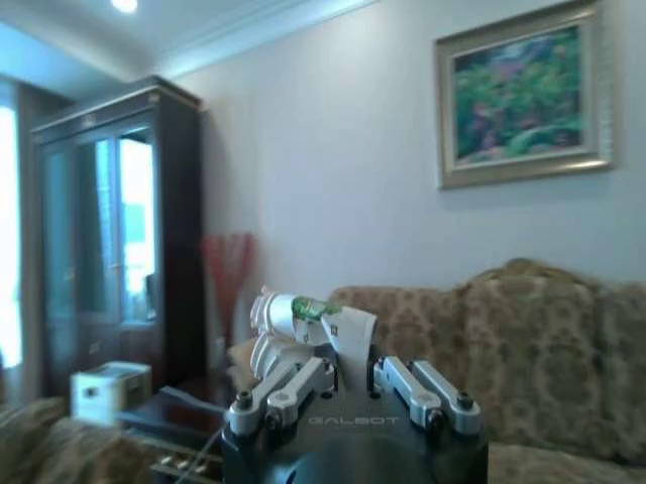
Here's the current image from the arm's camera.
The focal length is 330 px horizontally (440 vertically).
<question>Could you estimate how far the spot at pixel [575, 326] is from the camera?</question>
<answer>140.4 centimetres</answer>
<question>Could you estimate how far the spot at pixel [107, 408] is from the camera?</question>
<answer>189.2 centimetres</answer>
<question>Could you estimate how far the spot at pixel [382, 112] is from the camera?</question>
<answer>205.9 centimetres</answer>
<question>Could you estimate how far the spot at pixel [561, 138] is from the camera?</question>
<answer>167.6 centimetres</answer>
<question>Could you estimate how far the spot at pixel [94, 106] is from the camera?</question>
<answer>245.9 centimetres</answer>
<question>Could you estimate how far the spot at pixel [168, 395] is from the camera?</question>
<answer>193.1 centimetres</answer>
